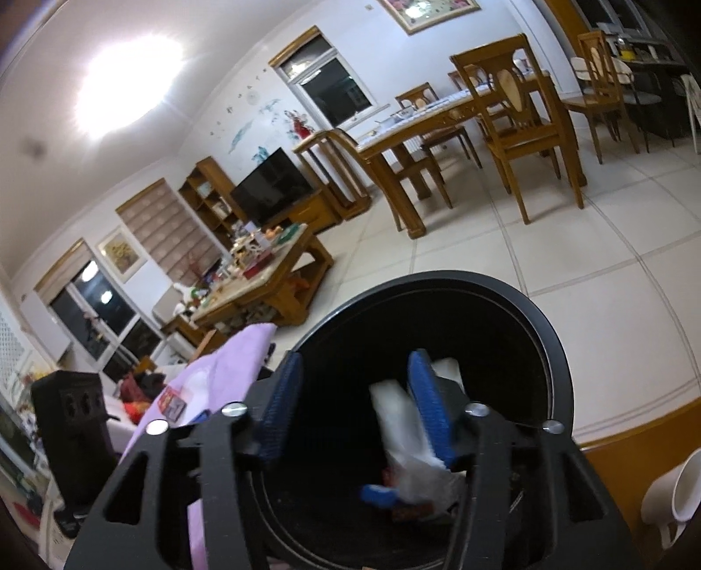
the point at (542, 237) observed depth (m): 1.26
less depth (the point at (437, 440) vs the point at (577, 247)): point at (437, 440)
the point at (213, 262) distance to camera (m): 4.42
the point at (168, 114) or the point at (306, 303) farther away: point at (168, 114)
